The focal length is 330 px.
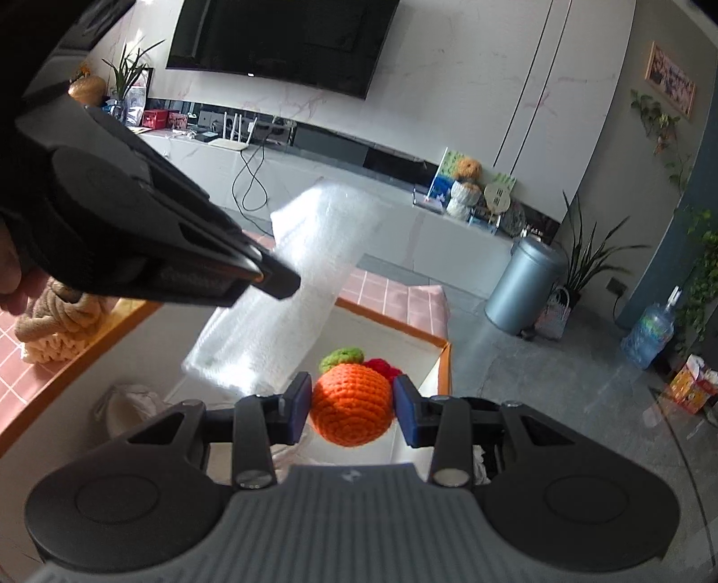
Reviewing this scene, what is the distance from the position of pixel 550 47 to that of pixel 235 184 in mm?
1738

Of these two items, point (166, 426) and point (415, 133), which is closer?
point (166, 426)

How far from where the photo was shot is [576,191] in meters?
1.418

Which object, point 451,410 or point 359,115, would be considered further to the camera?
point 359,115

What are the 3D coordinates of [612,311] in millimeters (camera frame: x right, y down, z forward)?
(1674, 60, 1703)

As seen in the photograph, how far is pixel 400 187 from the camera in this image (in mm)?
1608

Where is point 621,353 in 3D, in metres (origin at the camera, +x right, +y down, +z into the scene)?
(1.655, 0.318, 1.578)

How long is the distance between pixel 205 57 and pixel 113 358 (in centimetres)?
186.7

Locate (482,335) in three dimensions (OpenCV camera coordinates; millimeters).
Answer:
(530, 136, 1321)

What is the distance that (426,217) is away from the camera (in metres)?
1.435

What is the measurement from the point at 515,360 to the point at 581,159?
3.630 feet

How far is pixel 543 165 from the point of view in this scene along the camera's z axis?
1.403 meters

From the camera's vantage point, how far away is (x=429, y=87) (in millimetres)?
1336

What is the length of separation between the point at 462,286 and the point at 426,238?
0.989ft

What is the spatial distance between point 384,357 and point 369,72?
1.468 metres

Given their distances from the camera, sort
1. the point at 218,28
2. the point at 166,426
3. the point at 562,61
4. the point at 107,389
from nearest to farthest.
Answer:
the point at 166,426
the point at 107,389
the point at 562,61
the point at 218,28

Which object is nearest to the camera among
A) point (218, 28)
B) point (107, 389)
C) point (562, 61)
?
point (107, 389)

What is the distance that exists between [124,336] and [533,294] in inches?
55.71

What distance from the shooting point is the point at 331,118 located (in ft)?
4.930

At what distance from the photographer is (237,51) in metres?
1.280

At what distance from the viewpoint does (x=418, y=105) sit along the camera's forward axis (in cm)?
139.1

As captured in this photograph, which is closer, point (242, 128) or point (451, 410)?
point (451, 410)

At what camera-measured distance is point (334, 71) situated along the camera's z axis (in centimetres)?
128.9
